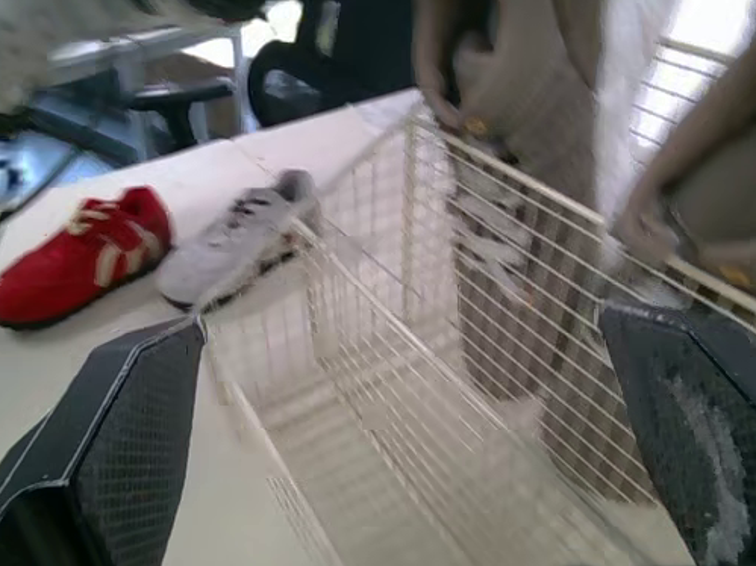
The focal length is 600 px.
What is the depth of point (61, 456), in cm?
6.1
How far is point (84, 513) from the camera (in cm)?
6.1
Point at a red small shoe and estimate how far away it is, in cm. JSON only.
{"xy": [74, 258], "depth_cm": 47.9}
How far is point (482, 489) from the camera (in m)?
0.347
